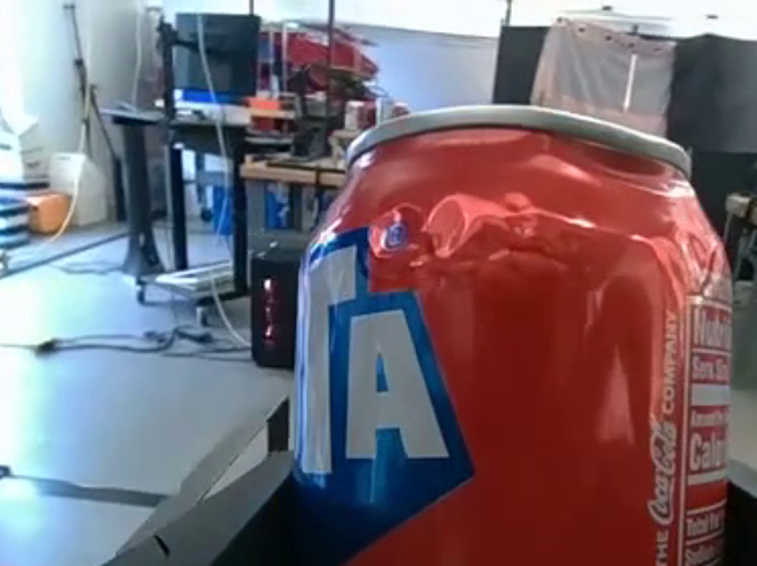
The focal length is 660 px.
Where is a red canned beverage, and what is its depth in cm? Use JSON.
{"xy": [514, 345], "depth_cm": 7.1}
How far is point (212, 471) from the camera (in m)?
0.239
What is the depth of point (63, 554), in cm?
169.2
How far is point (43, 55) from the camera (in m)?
4.545
